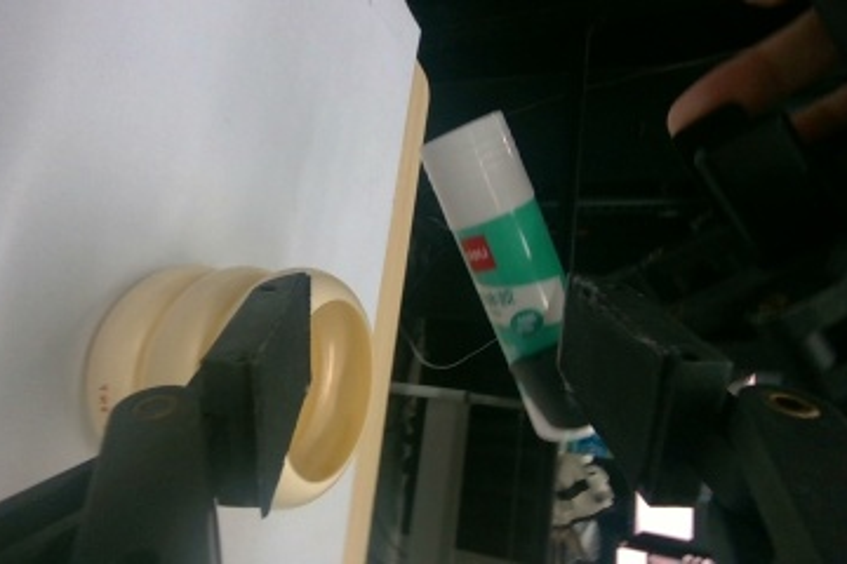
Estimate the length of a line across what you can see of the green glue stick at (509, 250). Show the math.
Real size ~ 9.1 cm
Edges: (458, 129), (587, 435)
Size in the image = sqrt((587 - 458)**2 + (435 - 129)**2) = 332 px
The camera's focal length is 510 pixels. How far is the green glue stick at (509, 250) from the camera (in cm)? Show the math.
Distance = focal length * real size / size in the image = 510 * 9.1 / 332 = 14.0 cm
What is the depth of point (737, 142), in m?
0.129
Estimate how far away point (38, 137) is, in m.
0.199
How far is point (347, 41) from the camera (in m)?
0.411
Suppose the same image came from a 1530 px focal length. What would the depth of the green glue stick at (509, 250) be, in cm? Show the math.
Distance = focal length * real size / size in the image = 1530 * 9.1 / 332 = 41.9 cm
